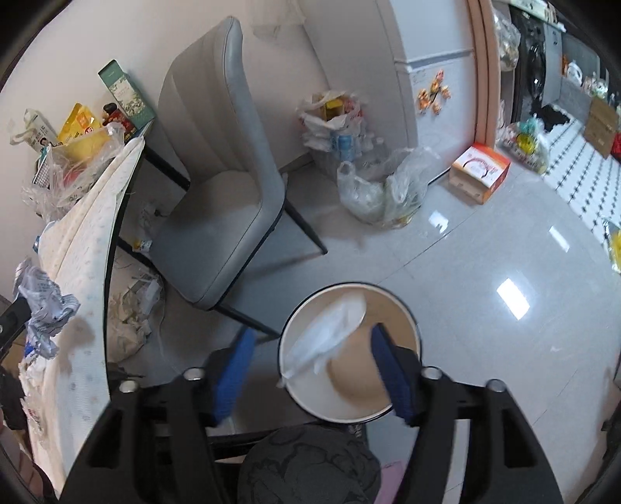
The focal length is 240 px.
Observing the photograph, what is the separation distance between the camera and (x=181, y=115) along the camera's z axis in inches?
22.08

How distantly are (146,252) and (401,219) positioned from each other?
4.010 ft

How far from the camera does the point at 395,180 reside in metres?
0.723

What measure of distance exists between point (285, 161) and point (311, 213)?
13.75 inches

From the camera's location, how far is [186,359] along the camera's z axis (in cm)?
94.7

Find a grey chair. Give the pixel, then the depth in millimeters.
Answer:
(229, 201), 616 millimeters

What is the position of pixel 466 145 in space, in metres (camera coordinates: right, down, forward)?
(0.720, -0.557, 0.824)

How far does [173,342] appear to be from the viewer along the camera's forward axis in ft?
3.326

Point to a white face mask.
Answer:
(330, 333)

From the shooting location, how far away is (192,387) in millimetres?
68

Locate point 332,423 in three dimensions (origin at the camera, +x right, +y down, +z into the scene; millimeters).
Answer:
(34, 243, 311)

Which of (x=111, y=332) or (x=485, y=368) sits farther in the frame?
(x=111, y=332)

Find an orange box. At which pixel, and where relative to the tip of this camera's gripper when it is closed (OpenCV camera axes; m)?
[481, 170], offset (0.711, -0.433, 0.614)

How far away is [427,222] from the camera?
0.862 meters

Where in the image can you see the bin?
(404, 318)

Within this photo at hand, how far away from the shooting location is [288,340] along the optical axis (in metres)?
0.417

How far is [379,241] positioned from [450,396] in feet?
2.874

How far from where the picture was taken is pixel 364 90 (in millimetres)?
733

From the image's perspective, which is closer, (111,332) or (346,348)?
(346,348)

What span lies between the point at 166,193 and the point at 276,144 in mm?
608

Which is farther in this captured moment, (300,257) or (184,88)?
(300,257)
